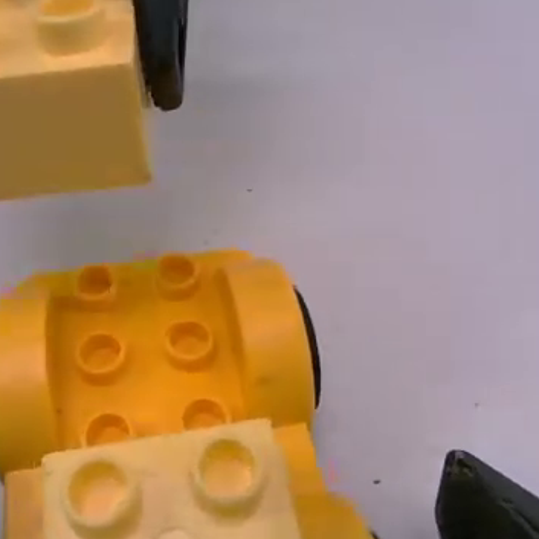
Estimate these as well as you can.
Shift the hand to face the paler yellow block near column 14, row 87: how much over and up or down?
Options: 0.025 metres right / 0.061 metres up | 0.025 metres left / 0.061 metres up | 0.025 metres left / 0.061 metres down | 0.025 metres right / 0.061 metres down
0.025 metres left / 0.061 metres up
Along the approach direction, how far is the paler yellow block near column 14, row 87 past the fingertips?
0.006 metres.
